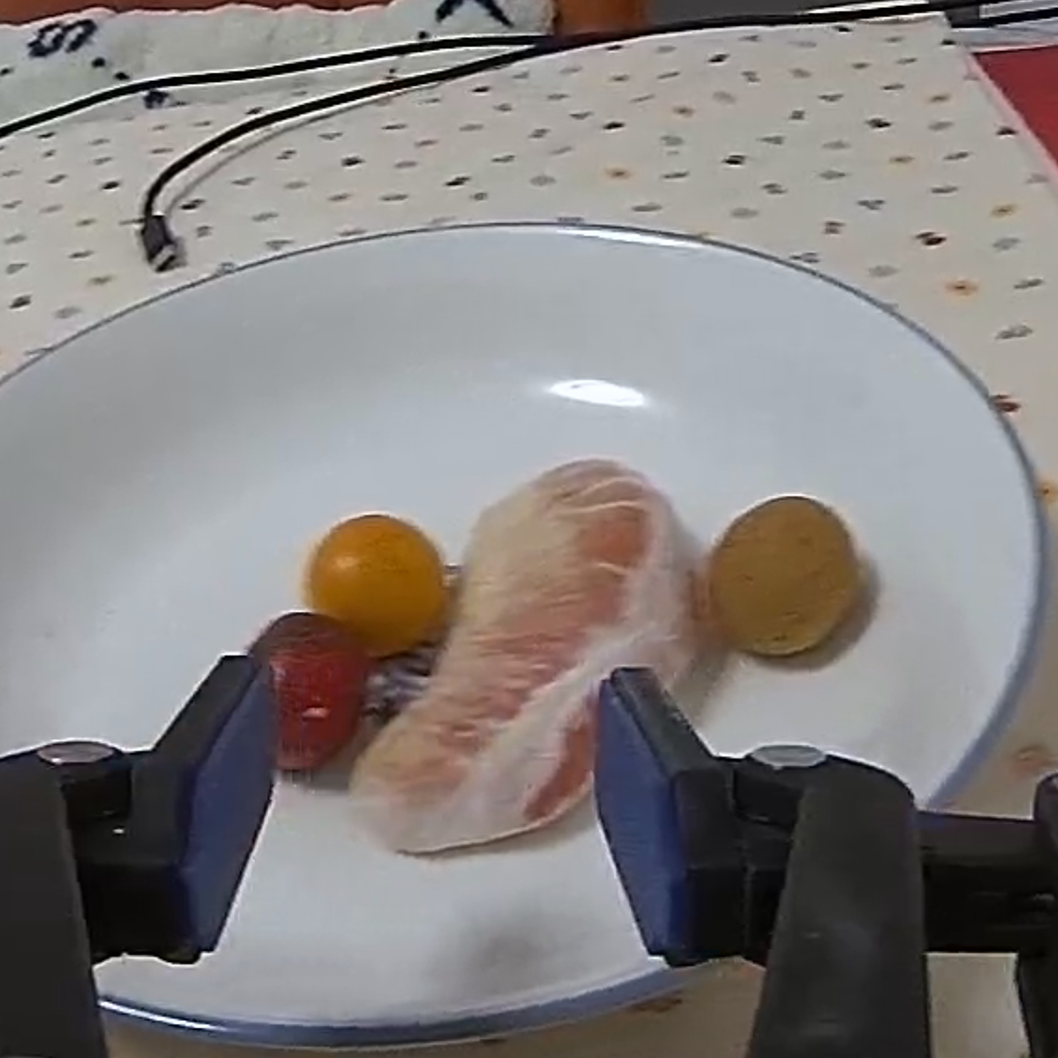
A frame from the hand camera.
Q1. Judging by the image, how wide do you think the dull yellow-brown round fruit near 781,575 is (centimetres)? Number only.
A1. 2.7

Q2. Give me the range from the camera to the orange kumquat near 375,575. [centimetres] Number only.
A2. 23.7

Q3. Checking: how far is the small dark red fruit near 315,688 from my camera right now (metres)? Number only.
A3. 0.216

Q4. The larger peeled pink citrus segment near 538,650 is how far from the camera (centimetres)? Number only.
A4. 21.7

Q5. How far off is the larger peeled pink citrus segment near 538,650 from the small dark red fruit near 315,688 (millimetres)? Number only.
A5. 36

